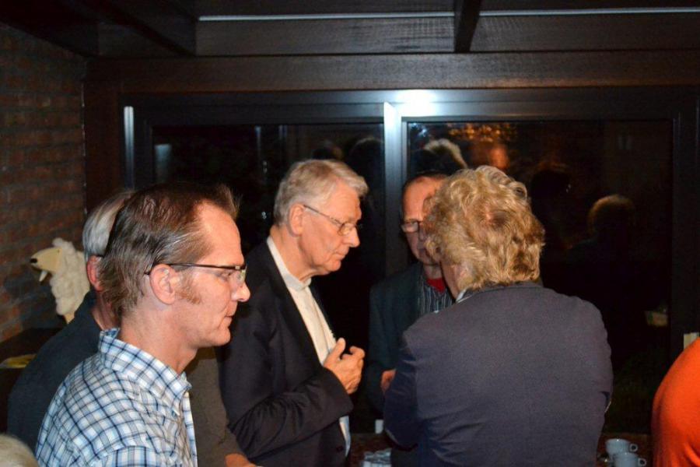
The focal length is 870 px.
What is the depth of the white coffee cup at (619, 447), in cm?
320.1
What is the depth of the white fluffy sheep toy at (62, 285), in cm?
332.0
